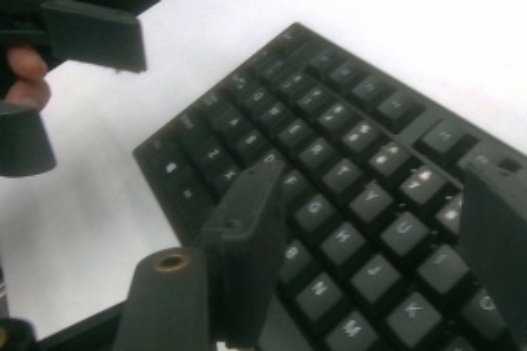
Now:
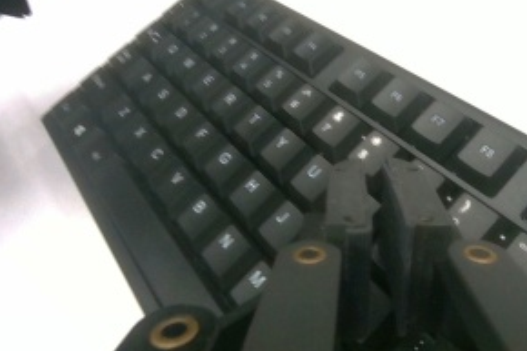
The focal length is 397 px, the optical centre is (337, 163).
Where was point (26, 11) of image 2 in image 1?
[144, 68]
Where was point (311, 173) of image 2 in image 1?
[401, 229]
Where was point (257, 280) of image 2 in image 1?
[351, 330]
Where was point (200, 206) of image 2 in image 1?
[292, 252]
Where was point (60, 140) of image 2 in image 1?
[152, 176]
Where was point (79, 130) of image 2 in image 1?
[170, 167]
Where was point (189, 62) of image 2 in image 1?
[275, 111]
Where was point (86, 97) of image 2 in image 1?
[175, 135]
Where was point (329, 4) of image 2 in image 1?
[402, 58]
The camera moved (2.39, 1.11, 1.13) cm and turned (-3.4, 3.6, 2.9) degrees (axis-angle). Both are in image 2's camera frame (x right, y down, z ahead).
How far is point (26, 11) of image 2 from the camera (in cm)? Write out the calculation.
Match in image 1: (144, 68)
Lens distortion: small
Corrected for the turn = (144, 68) rotated by (3.4, -3.6, -2.9) degrees = (103, 50)
Disparity in x = 103 - 26 = 77 px
Pixels from centre = 103 - 337 = -234 px
Depth = (focal length * move right - pixels from centre * move ahead) / disparity = (397 * 2.39 - (-234) * 1.13) / 77 = (948.83 - (-264.42)) / 77 = 1213.25 / 77 = 15.8 cm
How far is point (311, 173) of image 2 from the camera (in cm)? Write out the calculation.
Match in image 1: (401, 229)
Lens distortion: small
Corrected for the turn = (401, 229) rotated by (3.4, -3.6, -2.9) degrees = (378, 202)
Disparity in x = 378 - 311 = 67 px
Pixels from centre = 378 - 337 = 41 px
Depth = (focal length * move right - pixels from centre * move ahead) / disparity = (397 * 2.39 - 41 * 1.13) / 67 = (948.83 - 46.33) / 67 = 902.5 / 67 = 13.5 cm
